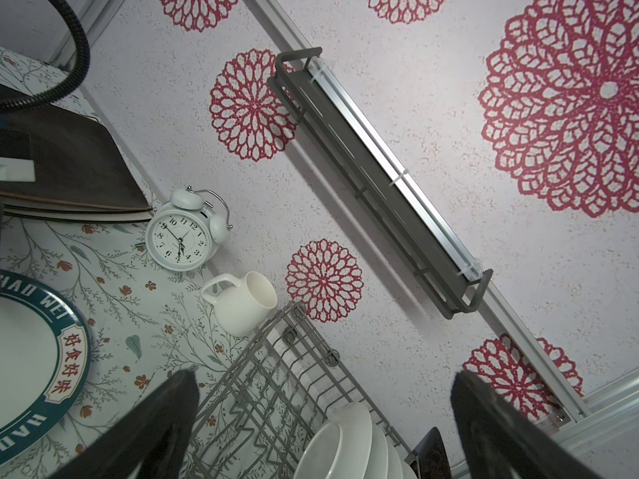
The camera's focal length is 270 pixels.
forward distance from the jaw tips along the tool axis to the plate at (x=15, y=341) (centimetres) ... 13
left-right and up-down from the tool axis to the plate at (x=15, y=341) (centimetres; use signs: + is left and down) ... (31, 12)
